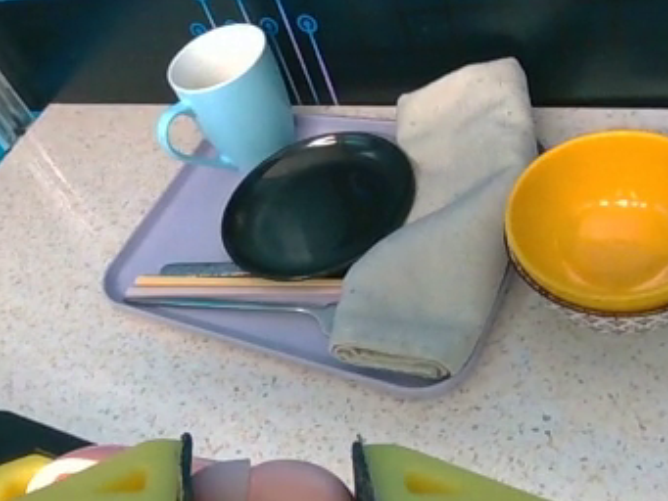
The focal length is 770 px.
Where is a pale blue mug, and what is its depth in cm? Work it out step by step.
Position in the image: (226, 79)
Opposite edges: (195, 40), (242, 168)
Apparent size = √((242 - 195)² + (168 - 40)²) = 136 px
True size ≈ 11.2 cm
Depth = focal length · true size / apparent size = 770 · 11.2 / 136 = 63.4 cm
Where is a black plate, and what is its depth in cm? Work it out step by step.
Position in the image: (316, 206)
Opposite edges: (243, 266), (392, 143)
Apparent size = √((392 - 243)² + (266 - 143)²) = 193 px
True size ≈ 14.7 cm
Depth = focal length · true size / apparent size = 770 · 14.7 / 193 = 58.6 cm
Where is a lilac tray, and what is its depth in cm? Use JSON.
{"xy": [177, 229], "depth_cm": 63.3}
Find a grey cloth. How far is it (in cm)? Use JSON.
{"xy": [422, 294], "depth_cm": 46.2}
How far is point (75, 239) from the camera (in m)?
0.686
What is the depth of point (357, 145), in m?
0.593
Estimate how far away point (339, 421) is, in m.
0.465
